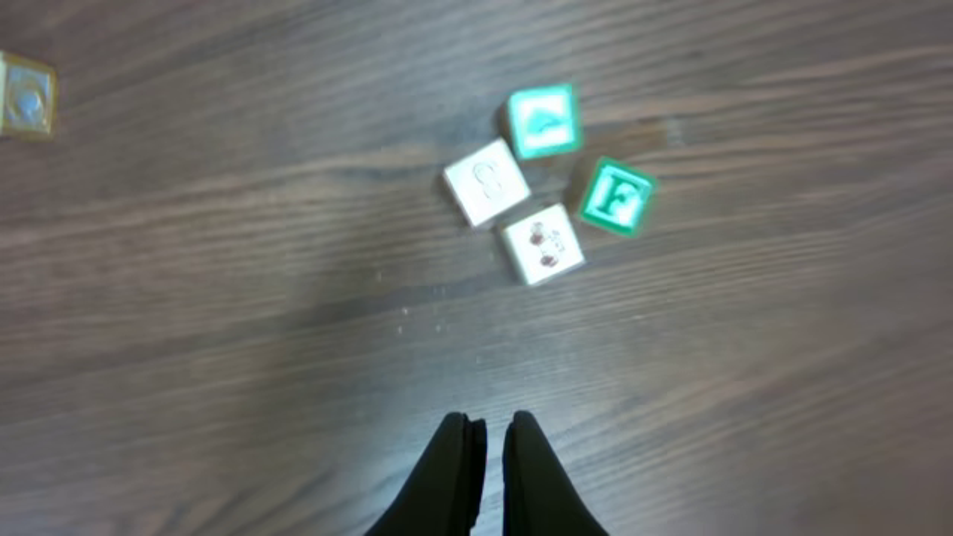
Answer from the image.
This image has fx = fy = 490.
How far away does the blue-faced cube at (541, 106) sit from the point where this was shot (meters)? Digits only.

0.215

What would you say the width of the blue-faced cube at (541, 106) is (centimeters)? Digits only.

3.2

